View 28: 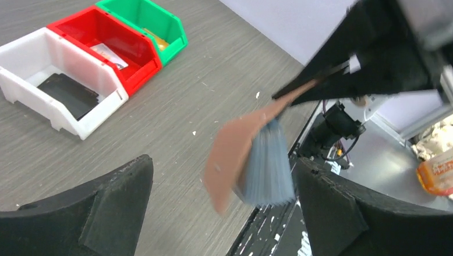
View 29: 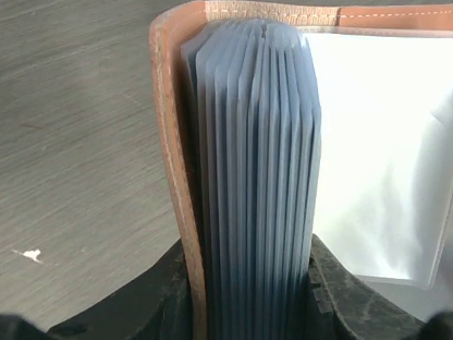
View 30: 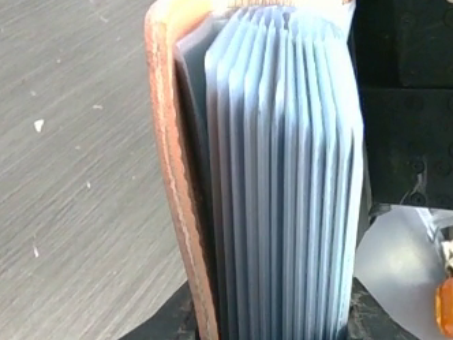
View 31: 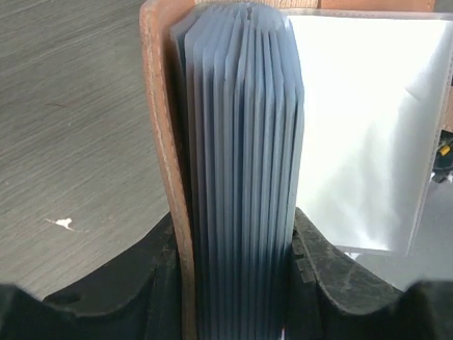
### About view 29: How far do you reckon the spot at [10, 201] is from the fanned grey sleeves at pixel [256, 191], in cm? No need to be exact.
29 cm

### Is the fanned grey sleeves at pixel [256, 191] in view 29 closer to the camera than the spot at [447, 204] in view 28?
Yes

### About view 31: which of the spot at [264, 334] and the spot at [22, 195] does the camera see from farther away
The spot at [22, 195]

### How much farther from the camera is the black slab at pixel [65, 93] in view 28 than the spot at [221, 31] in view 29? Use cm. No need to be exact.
37 cm

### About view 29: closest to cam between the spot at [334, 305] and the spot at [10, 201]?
The spot at [334, 305]

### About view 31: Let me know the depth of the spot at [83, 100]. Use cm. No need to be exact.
37 cm

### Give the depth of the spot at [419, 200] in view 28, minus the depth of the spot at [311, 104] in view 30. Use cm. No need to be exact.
60 cm

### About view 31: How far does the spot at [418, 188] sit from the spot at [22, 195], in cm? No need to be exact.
29 cm

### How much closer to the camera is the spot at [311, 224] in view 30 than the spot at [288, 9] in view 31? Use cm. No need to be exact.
4 cm

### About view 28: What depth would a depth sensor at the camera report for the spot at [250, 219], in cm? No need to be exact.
47 cm

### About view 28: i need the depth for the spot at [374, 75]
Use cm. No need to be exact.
16 cm

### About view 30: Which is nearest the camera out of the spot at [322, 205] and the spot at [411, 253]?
The spot at [322, 205]

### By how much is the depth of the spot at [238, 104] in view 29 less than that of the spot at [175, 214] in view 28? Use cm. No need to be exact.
34 cm

